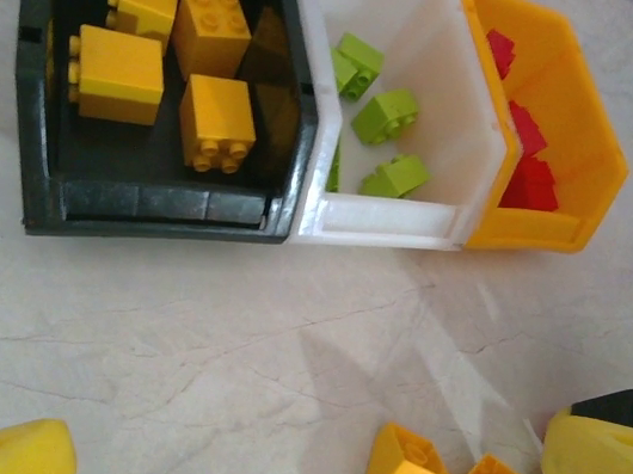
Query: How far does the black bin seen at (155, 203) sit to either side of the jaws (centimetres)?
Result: 6.6 centimetres left.
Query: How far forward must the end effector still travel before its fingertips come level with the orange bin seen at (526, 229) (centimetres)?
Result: Approx. 22.6 centimetres.
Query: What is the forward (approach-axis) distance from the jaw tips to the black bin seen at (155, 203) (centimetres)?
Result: Approx. 13.2 centimetres.
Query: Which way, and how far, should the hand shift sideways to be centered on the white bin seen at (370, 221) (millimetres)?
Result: 36 millimetres right.
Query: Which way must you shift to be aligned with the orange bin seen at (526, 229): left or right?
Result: Right.
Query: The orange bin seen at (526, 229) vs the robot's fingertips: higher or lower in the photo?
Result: Higher.
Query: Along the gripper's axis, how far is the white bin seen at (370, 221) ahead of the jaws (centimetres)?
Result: Approx. 17.5 centimetres.
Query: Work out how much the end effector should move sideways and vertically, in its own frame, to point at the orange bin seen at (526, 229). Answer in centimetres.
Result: 15.0 centimetres right and 4.4 centimetres down.
